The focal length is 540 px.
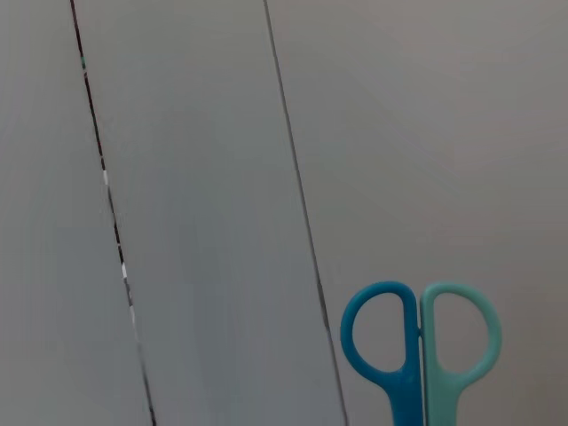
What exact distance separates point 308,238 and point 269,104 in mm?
130

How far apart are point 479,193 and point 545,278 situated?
0.068m

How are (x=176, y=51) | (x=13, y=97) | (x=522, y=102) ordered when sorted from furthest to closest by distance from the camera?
(x=13, y=97), (x=176, y=51), (x=522, y=102)

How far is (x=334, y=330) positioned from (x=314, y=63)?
0.236m

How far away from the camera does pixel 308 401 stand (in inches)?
20.94

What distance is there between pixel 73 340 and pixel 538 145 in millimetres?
644

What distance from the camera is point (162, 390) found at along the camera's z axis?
76.3 centimetres

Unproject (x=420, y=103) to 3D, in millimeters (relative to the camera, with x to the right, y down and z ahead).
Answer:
(94, -80, 390)

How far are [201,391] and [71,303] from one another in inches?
8.71

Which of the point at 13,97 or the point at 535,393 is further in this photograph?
the point at 13,97

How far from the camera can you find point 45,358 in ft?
2.363

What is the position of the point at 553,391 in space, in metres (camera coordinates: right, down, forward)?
(0.172, 0.116, 0.355)

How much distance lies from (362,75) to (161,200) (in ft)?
1.145

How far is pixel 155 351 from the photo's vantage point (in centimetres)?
75.7

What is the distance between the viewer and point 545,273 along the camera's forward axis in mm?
346

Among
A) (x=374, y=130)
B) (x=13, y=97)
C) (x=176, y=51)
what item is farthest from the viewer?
(x=13, y=97)

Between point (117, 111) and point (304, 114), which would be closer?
point (304, 114)

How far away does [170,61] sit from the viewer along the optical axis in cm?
60.4

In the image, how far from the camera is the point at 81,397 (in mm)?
745

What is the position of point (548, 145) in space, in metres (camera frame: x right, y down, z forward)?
(0.158, -0.042, 0.331)

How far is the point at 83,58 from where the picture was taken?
2.468 feet

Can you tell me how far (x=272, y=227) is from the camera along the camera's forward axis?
0.528 metres

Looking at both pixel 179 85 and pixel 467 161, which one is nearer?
pixel 467 161
